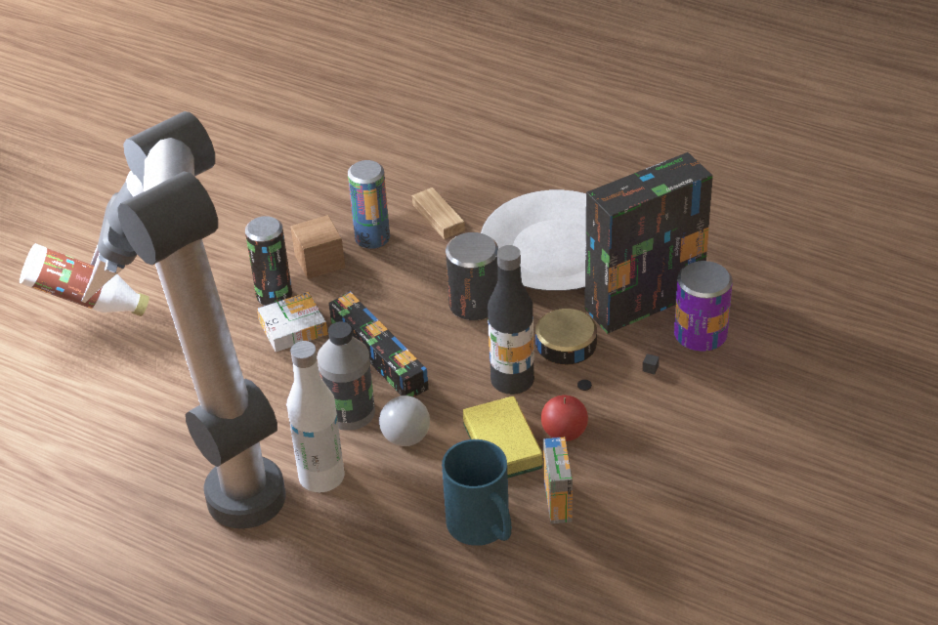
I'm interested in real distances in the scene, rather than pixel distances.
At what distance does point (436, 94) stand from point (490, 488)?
95.9cm

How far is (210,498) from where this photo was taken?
216.7 centimetres

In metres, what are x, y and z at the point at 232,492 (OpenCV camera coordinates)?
(-0.299, 0.228, 2.157)

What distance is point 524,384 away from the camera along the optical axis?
7.614ft

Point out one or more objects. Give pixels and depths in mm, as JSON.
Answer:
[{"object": "can", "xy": [703, 306], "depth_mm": 2310}, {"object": "block", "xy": [438, 213], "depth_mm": 2580}]

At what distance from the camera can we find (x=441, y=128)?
2.767 metres

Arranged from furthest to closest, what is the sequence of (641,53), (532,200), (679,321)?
(641,53) > (532,200) > (679,321)

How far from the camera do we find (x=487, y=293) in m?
2.401

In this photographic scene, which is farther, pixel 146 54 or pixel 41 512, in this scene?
pixel 146 54

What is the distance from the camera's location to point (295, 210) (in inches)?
103.54

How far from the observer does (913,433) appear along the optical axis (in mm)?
2249

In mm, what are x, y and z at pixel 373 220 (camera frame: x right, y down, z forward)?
(-140, -136, 2514)

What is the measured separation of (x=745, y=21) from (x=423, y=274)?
832 mm

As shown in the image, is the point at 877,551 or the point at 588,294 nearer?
the point at 877,551

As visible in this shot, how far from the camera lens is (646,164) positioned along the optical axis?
8.789 feet

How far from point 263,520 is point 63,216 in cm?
72.5

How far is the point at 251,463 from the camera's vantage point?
2.127m

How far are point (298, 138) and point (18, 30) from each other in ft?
2.035
